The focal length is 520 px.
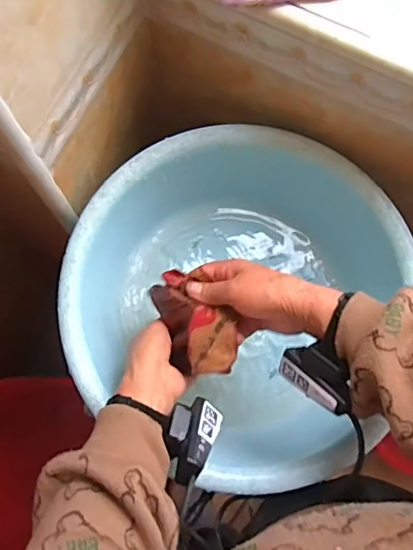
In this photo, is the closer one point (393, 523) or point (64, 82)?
point (393, 523)

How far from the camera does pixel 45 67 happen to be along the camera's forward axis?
0.398m

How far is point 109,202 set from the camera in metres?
0.566

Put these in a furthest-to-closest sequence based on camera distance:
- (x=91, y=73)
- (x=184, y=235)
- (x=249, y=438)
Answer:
(x=184, y=235), (x=249, y=438), (x=91, y=73)

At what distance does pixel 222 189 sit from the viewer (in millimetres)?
699

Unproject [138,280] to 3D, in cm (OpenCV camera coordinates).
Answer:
(-8.8, 0.6, 67.3)

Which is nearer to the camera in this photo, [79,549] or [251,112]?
[79,549]

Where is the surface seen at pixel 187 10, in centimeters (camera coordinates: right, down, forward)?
(-1.9, -26.7, 50.3)

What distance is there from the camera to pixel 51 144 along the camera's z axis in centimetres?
47.0

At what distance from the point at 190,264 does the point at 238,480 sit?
0.903ft

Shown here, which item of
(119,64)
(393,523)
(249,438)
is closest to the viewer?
(393,523)

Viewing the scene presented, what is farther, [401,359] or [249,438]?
[249,438]

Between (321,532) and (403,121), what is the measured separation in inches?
14.49

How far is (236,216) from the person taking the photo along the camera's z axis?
0.701 m

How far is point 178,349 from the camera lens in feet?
1.808

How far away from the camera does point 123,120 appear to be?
0.618m

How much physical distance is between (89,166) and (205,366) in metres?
0.259

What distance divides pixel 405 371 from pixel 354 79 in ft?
0.873

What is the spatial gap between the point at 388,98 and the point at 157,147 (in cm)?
24.3

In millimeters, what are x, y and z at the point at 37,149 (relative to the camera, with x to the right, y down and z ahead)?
(-150, -112, 449)

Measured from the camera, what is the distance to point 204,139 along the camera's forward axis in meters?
0.580

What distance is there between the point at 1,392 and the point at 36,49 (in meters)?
0.943

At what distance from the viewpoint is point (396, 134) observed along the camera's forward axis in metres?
0.541
